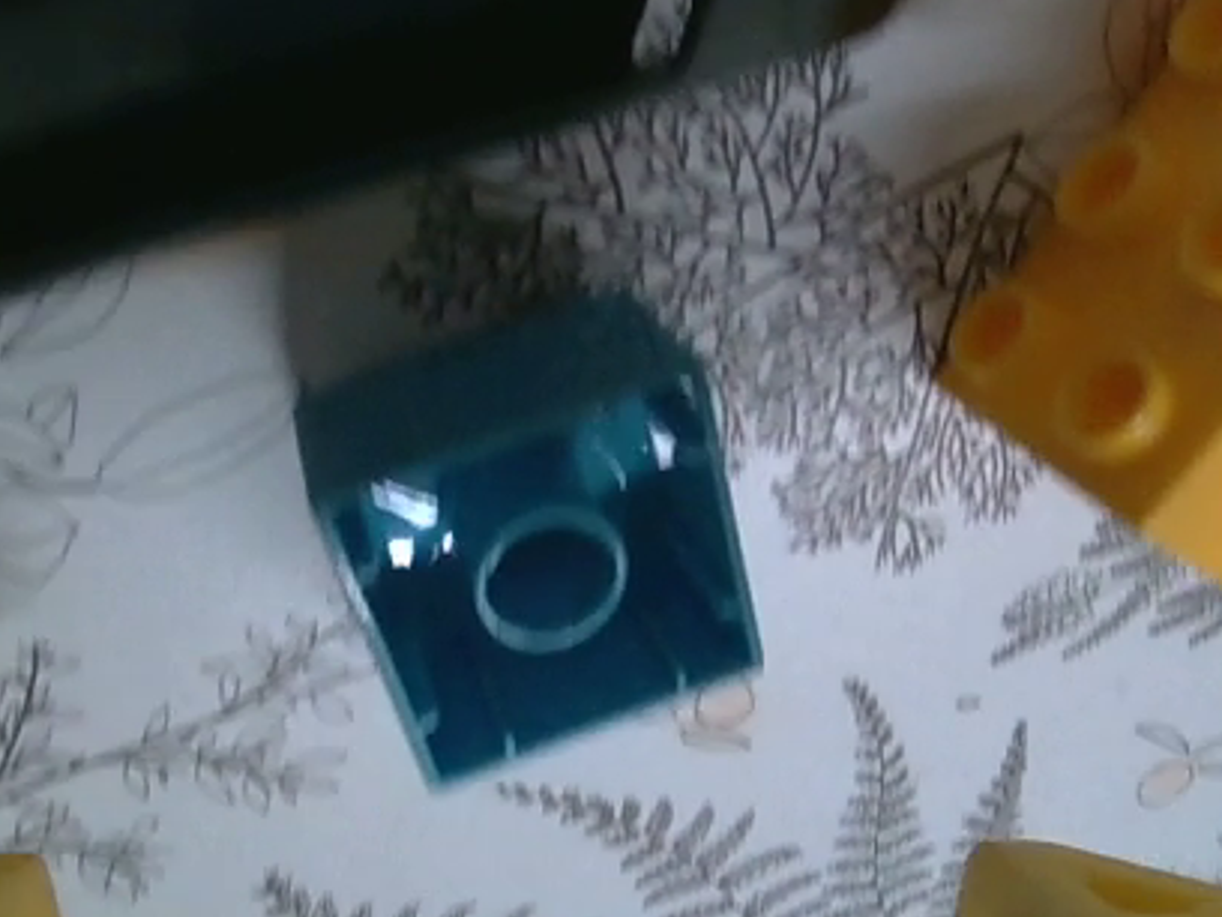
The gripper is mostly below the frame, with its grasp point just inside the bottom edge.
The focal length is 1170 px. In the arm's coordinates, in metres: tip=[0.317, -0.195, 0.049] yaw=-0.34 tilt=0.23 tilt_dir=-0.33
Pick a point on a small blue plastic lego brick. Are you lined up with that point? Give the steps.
Small blue plastic lego brick: pixel (531, 537)
Where the gripper would land: (478, 808)
Gap right in the picture ≈ 0.006 m
Gap up in the picture ≈ 0.024 m
Picture right, in the arm's axes = (cos(yaw), sin(yaw)) = (cos(-0.34), sin(-0.34)) = (0.943, -0.333)
Picture up, in the arm's axes = (-sin(yaw), cos(yaw)) = (0.333, 0.943)
Move = gap right × picture right + gap up × picture up = 0.006 × (0.943, -0.333) + 0.024 × (0.333, 0.943) = (0.014, 0.021) m
Target = tip + move = (0.317, -0.195) + (0.014, 0.021) = (0.331, -0.174) m
Distance to move = √(0.014² + 0.021²) = 0.025 m
Lined up (within 0.02 m)? 0.025 ≥ 0.02, so no
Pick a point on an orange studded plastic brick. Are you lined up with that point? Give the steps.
Orange studded plastic brick: pixel (1211, 307)
Where the gripper would land: (478, 808)
Gap right in the picture ≈ 0.062 m
Gap up in the picture ≈ 0.042 m
Picture right, in the arm's axes = (cos(yaw), sin(yaw)) = (cos(-0.34), sin(-0.34)) = (0.943, -0.333)
Picture up, in the arm's axes = (-sin(yaw), cos(yaw)) = (0.333, 0.943)
Move = gap right × picture right + gap up × picture up = 0.062 × (0.943, -0.333) + 0.042 × (0.333, 0.943) = (0.072, 0.019) m
Target = tip + move = (0.317, -0.195) + (0.072, 0.019) = (0.389, -0.176) m
Distance to move = √(0.072² + 0.019²) = 0.074 m
Lined up (within 0.02 m)? 0.074 ≥ 0.02, so no
